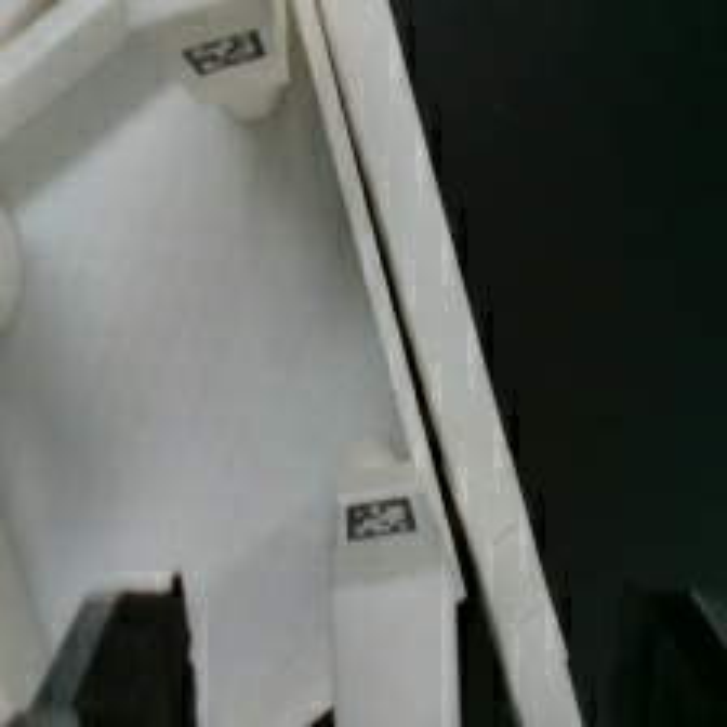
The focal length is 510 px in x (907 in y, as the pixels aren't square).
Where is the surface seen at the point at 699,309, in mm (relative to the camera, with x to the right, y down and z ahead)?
(140, -11, 218)

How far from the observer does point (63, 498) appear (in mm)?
205

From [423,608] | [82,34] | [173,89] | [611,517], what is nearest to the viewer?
[423,608]

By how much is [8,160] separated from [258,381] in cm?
10.5

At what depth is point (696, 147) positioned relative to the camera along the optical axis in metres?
0.21

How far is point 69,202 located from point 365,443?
0.411 feet

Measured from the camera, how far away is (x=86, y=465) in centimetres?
20.5

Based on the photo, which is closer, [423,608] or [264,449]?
[423,608]

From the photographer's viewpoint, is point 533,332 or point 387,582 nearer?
point 387,582

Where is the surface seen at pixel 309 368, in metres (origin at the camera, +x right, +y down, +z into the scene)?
(-0.024, 0.002, 0.207)

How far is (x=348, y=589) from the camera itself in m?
0.12

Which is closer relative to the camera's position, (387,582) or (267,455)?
(387,582)

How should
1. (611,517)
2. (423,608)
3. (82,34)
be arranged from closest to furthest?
(423,608), (82,34), (611,517)

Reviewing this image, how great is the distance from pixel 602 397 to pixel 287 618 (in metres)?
0.14

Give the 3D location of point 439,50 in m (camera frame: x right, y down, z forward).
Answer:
(0.028, -0.069, 0.204)

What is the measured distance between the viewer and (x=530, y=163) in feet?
0.69

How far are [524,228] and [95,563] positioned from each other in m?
0.19

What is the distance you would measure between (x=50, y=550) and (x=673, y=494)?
259 millimetres

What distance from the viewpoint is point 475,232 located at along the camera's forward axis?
0.21 meters

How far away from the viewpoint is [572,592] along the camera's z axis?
221mm

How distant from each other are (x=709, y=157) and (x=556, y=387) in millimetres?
83

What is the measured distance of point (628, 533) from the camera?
0.22 meters

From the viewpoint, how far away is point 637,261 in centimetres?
21.5
